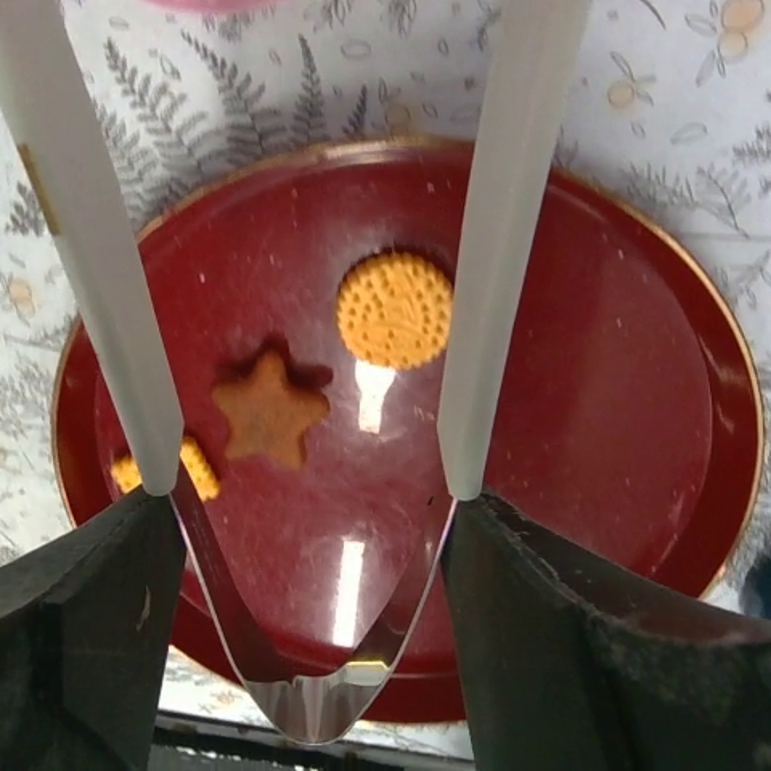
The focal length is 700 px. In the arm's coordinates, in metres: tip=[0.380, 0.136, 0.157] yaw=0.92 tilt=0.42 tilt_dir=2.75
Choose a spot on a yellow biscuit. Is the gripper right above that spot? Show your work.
Yellow biscuit: pixel (395, 296)
Where the gripper would land: (355, 280)
Gap right in the image ≈ 0.016 m
Gap up in the image ≈ -0.006 m
Image right, in the arm's axes = (cos(yaw), sin(yaw)) = (cos(0.92), sin(0.92)) = (0.606, 0.796)
Image up, in the arm's axes = (-sin(yaw), cos(yaw)) = (-0.796, 0.606)
Move = gap right × image right + gap up × image up = 0.016 × (0.606, 0.796) + (-0.006) × (-0.796, 0.606) = (0.014, 0.009) m
New position = tip + move = (0.380, 0.136) + (0.014, 0.009) = (0.394, 0.145) m
Length of the move = √(0.014² + 0.009²) = 0.017 m
Lined up (within 0.02 m)? 0.017 < 0.02, so yes
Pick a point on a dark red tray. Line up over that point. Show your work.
Dark red tray: pixel (627, 434)
Where the gripper would land: (355, 280)
Gap right in the image ≈ 0.119 m
Gap up in the image ≈ -0.072 m
Image right, in the arm's axes = (cos(yaw), sin(yaw)) = (cos(0.92), sin(0.92)) = (0.606, 0.796)
Image up, in the arm's axes = (-sin(yaw), cos(yaw)) = (-0.796, 0.606)
Move = gap right × image right + gap up × image up = 0.119 × (0.606, 0.796) + (-0.072) × (-0.796, 0.606) = (0.129, 0.051) m
New position = tip + move = (0.380, 0.136) + (0.129, 0.051) = (0.509, 0.187) m
Length of the move = √(0.129² + 0.051²) = 0.139 m
Lined up already (within 0.02 m)? 0.139 ≥ 0.02, so no
